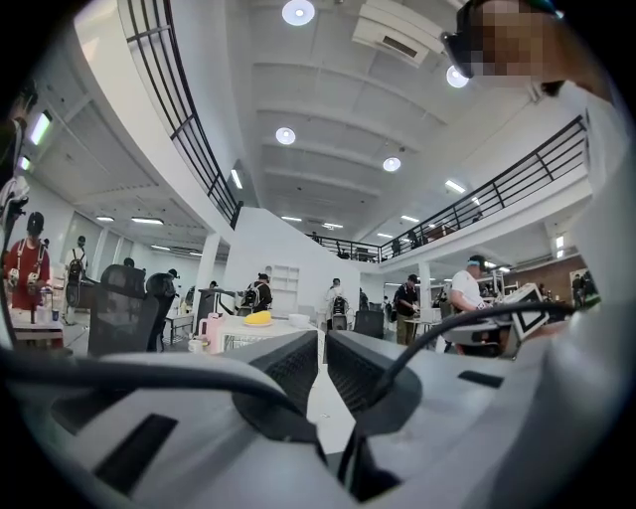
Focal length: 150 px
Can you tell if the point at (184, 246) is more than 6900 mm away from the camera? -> No.
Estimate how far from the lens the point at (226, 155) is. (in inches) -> That's 121.0 in.
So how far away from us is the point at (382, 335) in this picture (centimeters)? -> I'd say 201.2 cm.
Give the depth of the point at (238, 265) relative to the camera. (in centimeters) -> Depth: 376.5 cm.
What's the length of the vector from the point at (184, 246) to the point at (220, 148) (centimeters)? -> Close to 324.3 cm.
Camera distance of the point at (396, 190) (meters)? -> The depth is 4.945 m.
